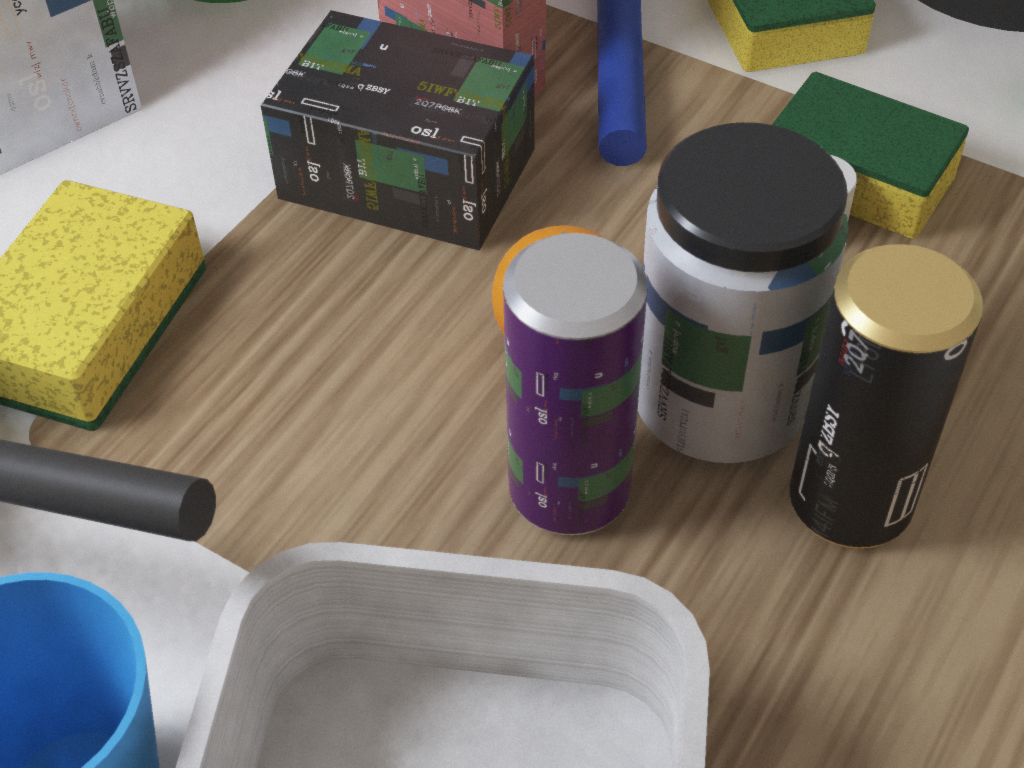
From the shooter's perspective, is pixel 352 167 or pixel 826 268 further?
pixel 352 167

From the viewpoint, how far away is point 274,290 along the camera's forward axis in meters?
0.719

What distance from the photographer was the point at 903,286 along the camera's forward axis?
53.1 cm

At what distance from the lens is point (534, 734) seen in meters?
0.564

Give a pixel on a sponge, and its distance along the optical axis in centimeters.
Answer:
(880, 149), 72.6 centimeters

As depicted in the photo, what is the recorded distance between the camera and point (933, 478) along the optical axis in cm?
64.1

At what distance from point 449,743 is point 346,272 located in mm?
260

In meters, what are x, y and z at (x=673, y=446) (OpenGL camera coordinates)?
(0.071, -0.027, -0.645)

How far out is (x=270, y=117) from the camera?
2.347 ft

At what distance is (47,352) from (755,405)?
12.09 inches

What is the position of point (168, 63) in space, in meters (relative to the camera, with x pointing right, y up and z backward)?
(-0.195, 0.182, -0.834)

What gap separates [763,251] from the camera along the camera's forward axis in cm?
54.5

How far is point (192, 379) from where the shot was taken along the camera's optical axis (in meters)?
0.683

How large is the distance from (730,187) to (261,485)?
24.1 cm

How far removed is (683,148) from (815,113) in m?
0.191

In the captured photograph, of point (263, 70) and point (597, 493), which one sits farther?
point (263, 70)

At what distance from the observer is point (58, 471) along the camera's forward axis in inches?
19.99

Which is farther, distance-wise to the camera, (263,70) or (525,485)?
(263,70)
